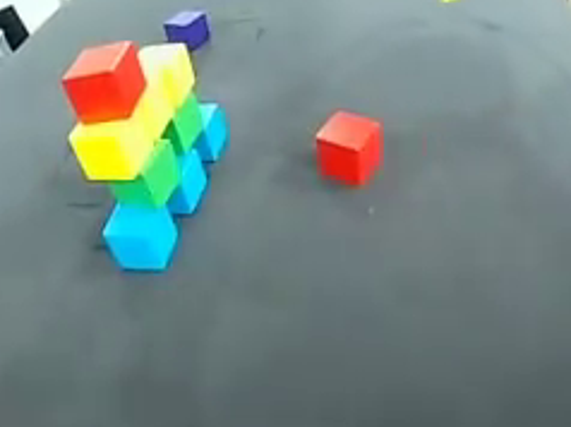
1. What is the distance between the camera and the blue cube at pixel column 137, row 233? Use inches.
10.7 in
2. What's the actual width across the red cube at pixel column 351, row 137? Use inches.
1.5 in
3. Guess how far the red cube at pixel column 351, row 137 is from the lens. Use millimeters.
298 mm
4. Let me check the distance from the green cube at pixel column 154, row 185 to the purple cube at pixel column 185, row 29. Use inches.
9.7 in
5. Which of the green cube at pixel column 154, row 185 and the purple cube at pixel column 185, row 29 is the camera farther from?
the purple cube
